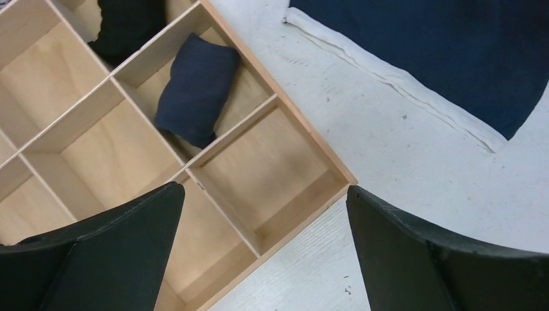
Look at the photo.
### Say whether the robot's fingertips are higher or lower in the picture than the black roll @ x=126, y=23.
The robot's fingertips are lower in the picture.

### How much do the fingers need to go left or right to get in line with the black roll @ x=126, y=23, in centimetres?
Maybe 14.1 cm left.

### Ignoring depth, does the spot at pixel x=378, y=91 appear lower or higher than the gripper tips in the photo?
In the photo, the spot at pixel x=378, y=91 appears higher than the gripper tips.

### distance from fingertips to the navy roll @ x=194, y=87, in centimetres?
Estimated at 15.0 cm.

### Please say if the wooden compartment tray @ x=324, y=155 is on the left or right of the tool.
From what I can see, right.

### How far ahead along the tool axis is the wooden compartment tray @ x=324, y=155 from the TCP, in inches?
Roughly 3.7 in ahead of the tips.

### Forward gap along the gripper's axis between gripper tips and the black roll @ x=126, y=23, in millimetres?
192 mm.

